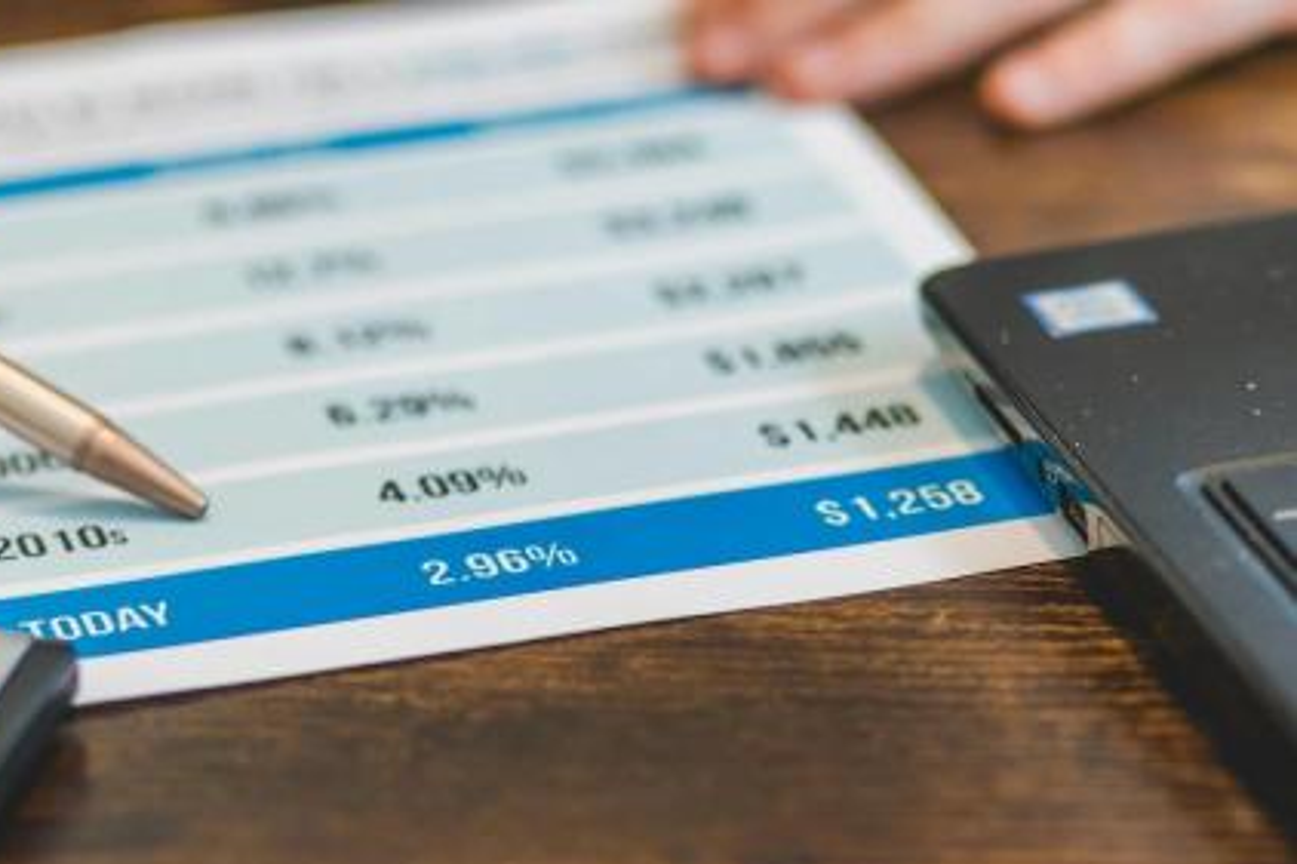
What depth does the camera see the gold pen tip at?

48 centimeters.

Which one's nearer, the spot at <597, 724> or the spot at <47, 333>?

The spot at <597, 724>.

Is the gap between the camera and the spot at <1024, 764> smaller than 100 centimeters?

Yes.

